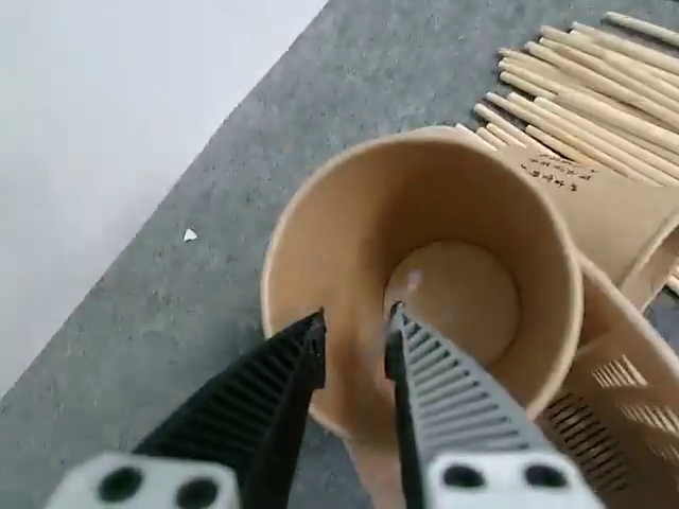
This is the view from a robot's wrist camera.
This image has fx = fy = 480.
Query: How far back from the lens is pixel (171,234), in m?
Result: It's 0.357 metres away.
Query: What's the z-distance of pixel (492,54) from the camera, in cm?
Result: Looks like 29.4 centimetres.
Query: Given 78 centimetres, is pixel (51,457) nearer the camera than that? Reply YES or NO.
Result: YES.
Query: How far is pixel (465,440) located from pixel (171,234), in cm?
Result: Close to 31.4 centimetres.
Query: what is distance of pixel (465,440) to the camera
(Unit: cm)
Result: The camera is 8.2 centimetres from pixel (465,440).
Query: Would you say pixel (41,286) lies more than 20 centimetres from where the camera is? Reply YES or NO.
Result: YES.
